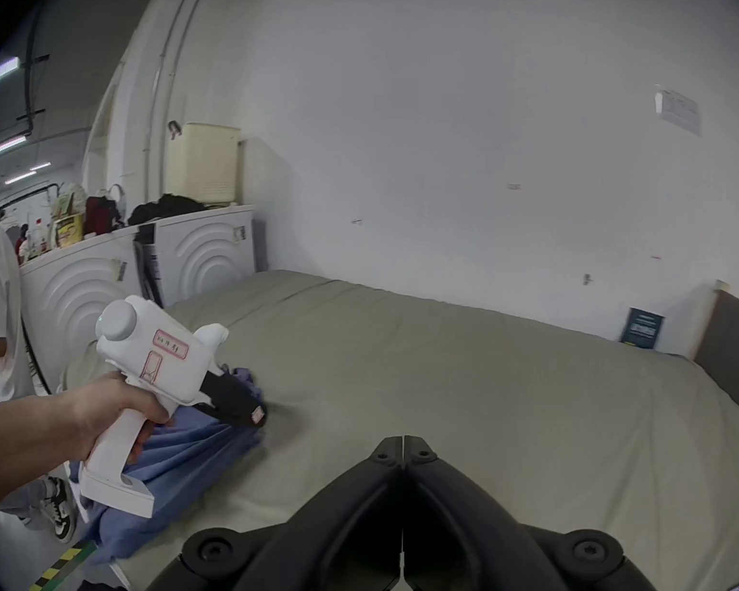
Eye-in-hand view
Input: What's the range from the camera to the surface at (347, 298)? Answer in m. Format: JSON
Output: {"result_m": 0.997}
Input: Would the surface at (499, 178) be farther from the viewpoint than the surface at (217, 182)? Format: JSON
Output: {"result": false}
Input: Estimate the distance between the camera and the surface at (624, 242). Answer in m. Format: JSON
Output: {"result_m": 0.677}
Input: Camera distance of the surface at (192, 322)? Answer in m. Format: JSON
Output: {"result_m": 0.771}
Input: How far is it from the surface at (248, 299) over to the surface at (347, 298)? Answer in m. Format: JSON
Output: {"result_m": 0.376}
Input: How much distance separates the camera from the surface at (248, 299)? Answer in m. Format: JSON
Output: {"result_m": 0.975}
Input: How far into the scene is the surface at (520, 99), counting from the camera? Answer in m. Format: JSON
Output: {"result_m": 0.734}
